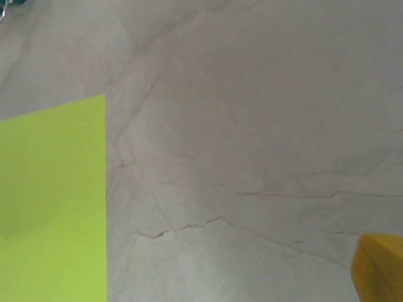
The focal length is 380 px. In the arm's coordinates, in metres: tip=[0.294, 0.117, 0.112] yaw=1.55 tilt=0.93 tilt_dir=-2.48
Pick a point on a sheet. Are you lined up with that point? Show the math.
Sheet: at (49, 220)
Going straight down, the gripper lands at: (312, 228)
Offset right in the image ~ -0.217 m
Offset up in the image ~ -0.004 m
Image right, in the arm's axes = (cos(yaw), sin(yaw)) = (cos(1.55), sin(1.55)) = (0.021, 1.000)
Image up, in the arm's axes = (-sin(yaw), cos(yaw)) = (-1.000, 0.021)
Move = offset right * image right + offset up * image up = -0.217 * (0.021, 1.000) + (-0.004) * (-1.000, 0.021) = (-0.001, -0.217) m
Target = tip + move = (0.294, 0.117) + (-0.001, -0.217) = (0.293, -0.100) m
Length of the move = sqrt((-0.001)**2 + (-0.217)**2) = 0.217 m
Lined up (within 0.02 m)? 0.217 >= 0.02, so no
